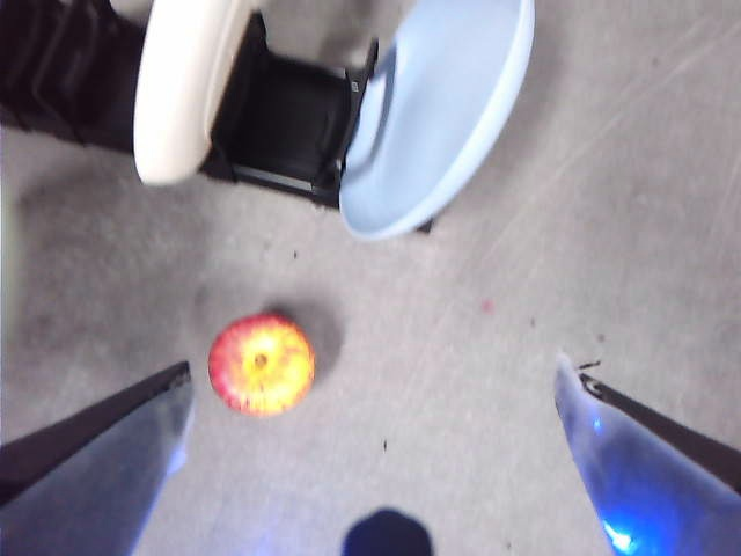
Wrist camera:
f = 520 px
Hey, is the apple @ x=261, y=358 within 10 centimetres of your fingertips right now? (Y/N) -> N
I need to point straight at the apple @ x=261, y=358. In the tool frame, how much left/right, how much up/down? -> left: 7.9 centimetres / down: 10.5 centimetres
